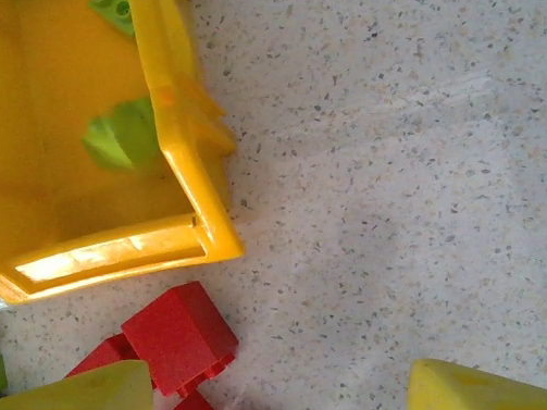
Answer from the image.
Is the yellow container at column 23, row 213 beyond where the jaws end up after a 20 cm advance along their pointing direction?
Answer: nope
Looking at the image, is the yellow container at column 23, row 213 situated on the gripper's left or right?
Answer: left
